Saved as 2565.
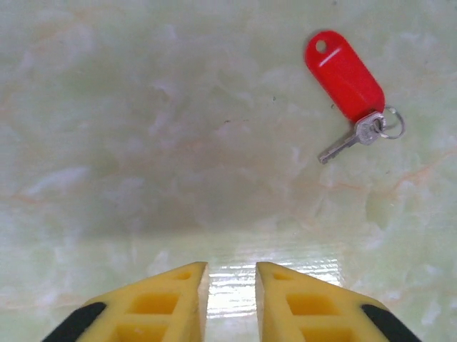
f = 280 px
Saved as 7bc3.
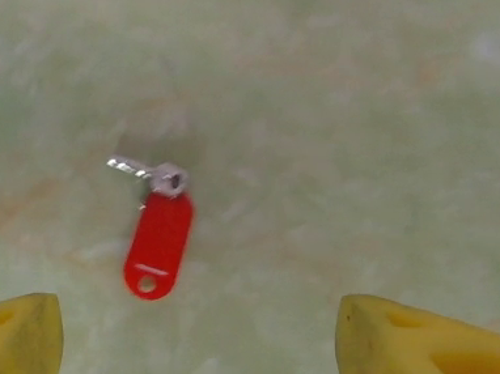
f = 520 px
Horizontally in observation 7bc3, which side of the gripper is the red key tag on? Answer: Left.
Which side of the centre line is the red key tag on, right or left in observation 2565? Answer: Right.
